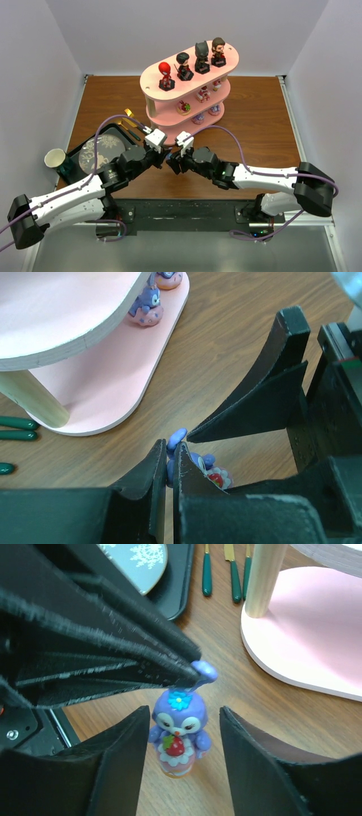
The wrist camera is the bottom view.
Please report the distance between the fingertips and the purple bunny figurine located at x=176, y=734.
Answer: 17mm
